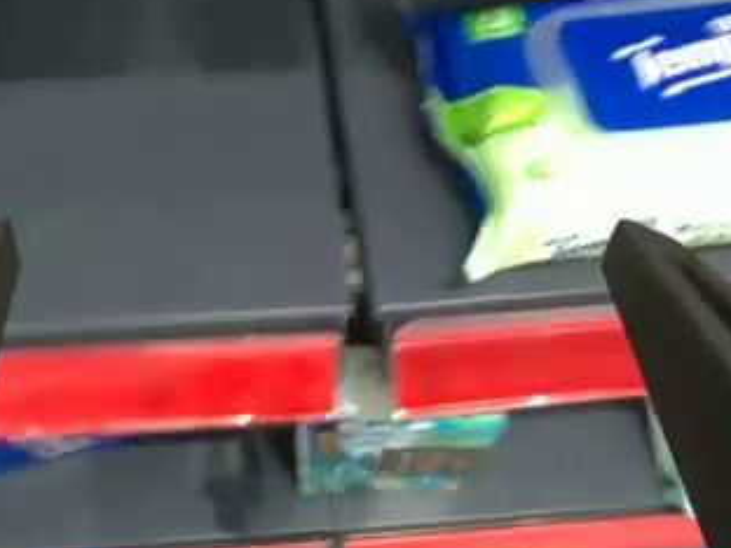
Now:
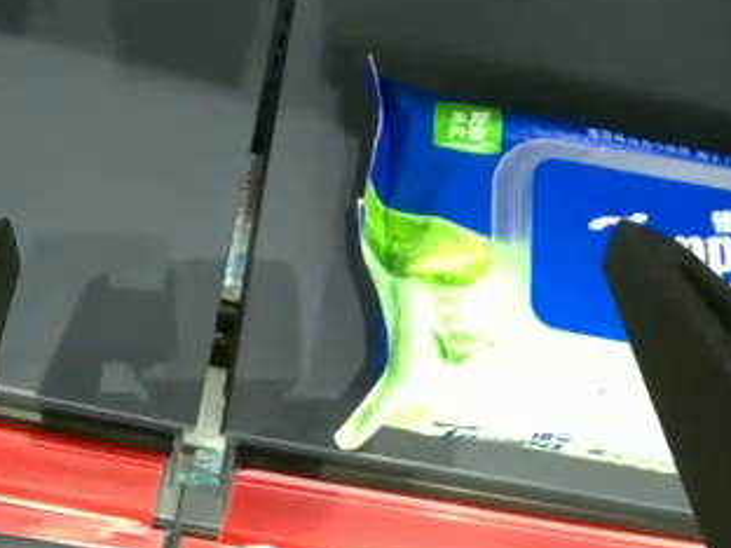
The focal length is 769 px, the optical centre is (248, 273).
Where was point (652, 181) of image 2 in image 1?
[656, 13]
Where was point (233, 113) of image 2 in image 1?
[303, 83]
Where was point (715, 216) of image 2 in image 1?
[718, 22]
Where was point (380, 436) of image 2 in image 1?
[501, 275]
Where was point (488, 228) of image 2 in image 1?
[535, 80]
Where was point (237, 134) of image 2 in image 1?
[313, 95]
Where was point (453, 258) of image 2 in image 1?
[516, 109]
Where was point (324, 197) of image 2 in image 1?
[397, 121]
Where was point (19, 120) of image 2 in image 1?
[143, 130]
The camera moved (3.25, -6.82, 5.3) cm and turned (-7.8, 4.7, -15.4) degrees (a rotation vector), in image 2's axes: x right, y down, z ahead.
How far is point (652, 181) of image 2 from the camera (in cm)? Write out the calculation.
Same point in image 1: (656, 13)
Lens distortion: small
Without the rotation = (656, 13) rotated by (7.8, -4.7, 15.4) degrees = (663, 19)
Disparity in y = 19 - 181 = -162 px
Pixels from centre = 19 - 273 = -254 px
Depth = (focal length · move down - pixels from centre · move ahead) / disparity = (769 · (-6.82) - (-254) · 5.3) / (-162) = (-5244.58 - (-1346.2)) / (-162) = -3898.38 / (-162) = 24.1 cm
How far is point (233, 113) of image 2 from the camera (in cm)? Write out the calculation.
Same point in image 1: (303, 83)
Lens distortion: small
Without the rotation = (303, 83) rotated by (7.8, -4.7, 15.4) degrees = (306, -16)
Disparity in y = -16 - 113 = -129 px
Pixels from centre = -16 - 273 = -289 px
Depth = (focal length · move down - pixels from centre · move ahead) / disparity = (769 · (-6.82) - (-289) · 5.3) / (-129) = (-5244.58 - (-1531.7)) / (-129) = -3712.88 / (-129) = 28.8 cm
